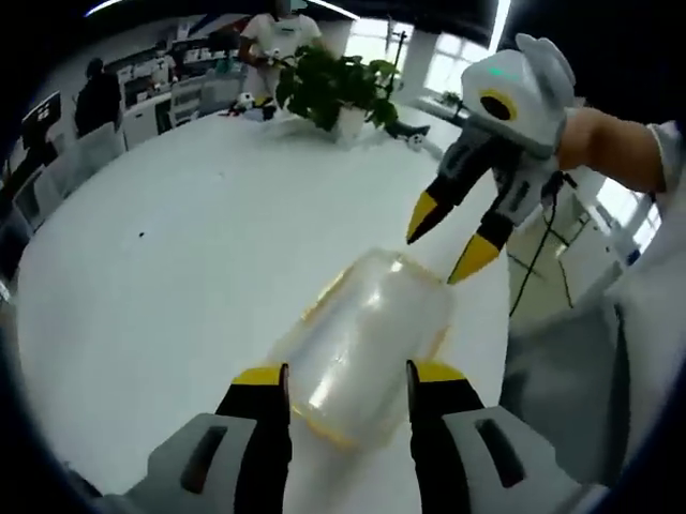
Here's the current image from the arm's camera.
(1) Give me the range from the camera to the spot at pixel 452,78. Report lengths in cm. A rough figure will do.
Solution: Around 330 centimeters.
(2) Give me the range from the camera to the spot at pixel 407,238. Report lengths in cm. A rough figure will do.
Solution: Around 21 centimeters.
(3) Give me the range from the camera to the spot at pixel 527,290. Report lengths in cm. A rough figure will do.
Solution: Around 150 centimeters.
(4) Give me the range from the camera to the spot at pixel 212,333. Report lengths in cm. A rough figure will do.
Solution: Around 21 centimeters.
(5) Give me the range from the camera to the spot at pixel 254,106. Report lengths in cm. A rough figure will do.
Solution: Around 70 centimeters.
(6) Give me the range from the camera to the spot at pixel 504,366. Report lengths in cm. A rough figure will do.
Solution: Around 24 centimeters.
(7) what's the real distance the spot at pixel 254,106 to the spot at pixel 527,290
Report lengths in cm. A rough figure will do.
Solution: It comes to 227 centimeters.
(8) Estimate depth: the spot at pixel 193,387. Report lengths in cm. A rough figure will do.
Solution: It's 17 centimeters away.
